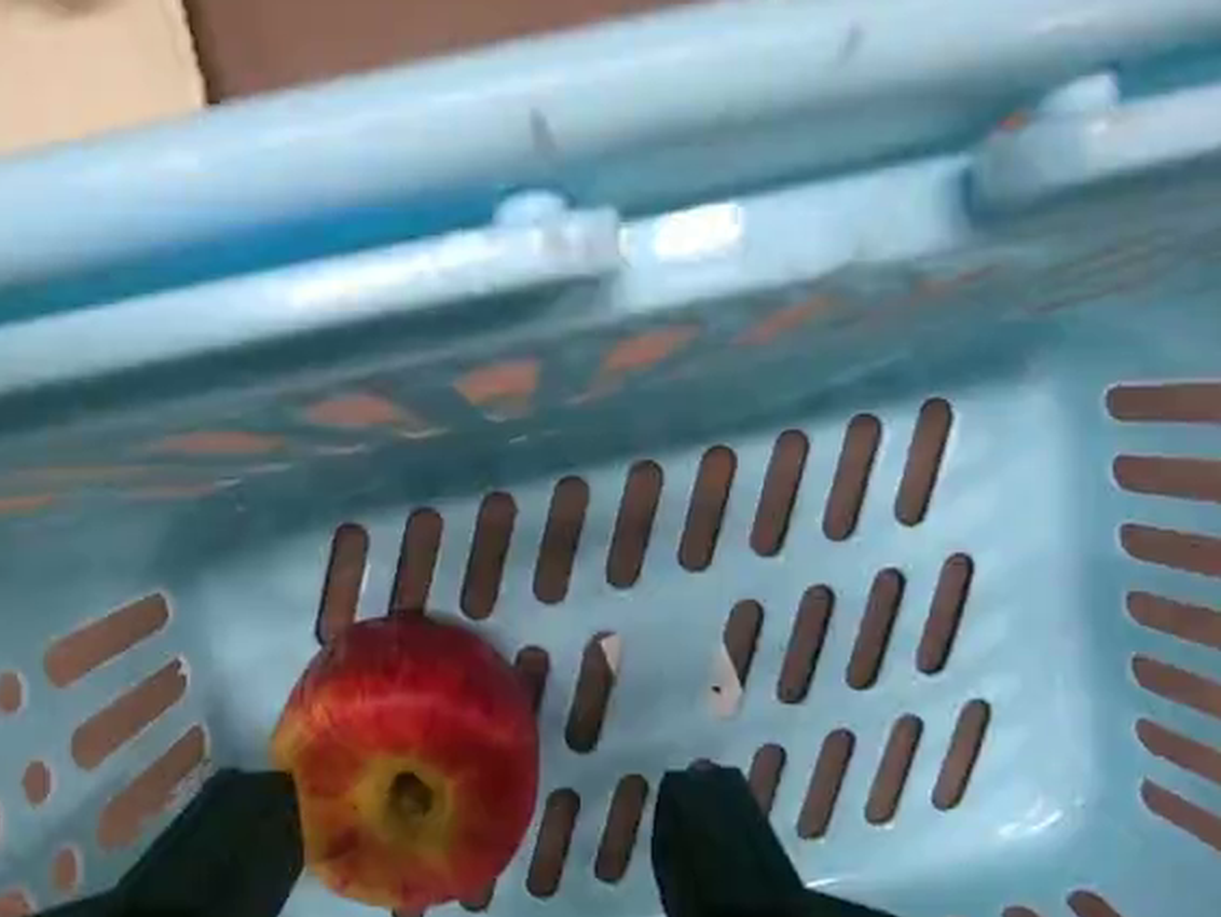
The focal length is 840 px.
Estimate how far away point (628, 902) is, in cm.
26.2
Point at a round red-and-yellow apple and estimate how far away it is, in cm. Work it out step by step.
Position in the image: (404, 762)
Edges: (388, 616), (427, 907)
Size in pixels = sqrt((427 - 388)^2 + (907 - 616)^2) = 294 px
Physical size: about 7.2 cm
Depth = focal length * physical size / size in pixels = 840 * 7.2 / 294 = 20.6 cm
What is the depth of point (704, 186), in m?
0.070
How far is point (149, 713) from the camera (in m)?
0.211
